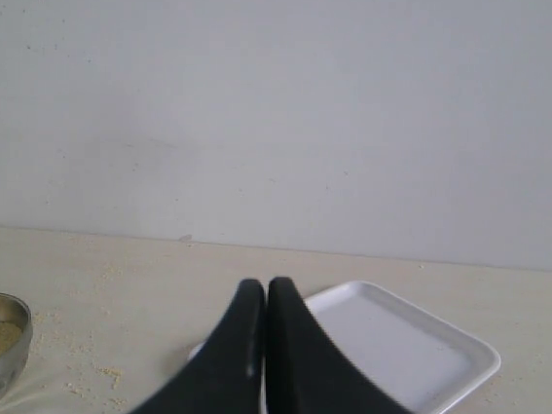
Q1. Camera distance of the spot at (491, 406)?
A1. Approx. 43.8 cm

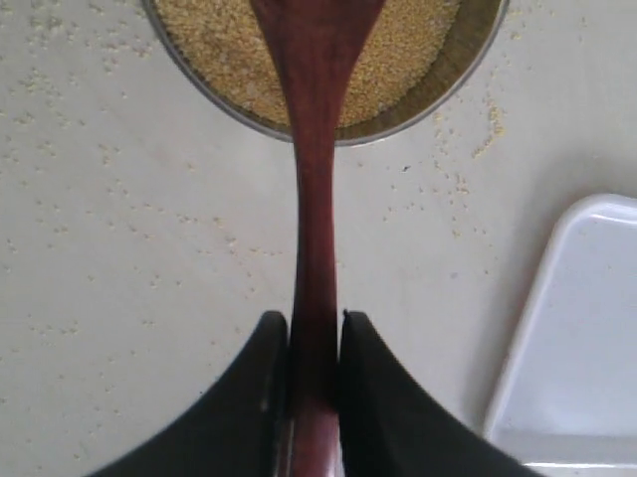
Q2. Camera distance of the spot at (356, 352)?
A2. Approx. 9.5 cm

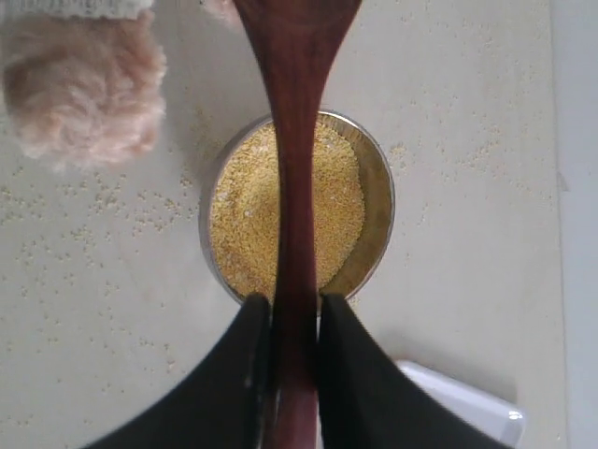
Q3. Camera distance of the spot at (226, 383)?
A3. Approx. 7.6 cm

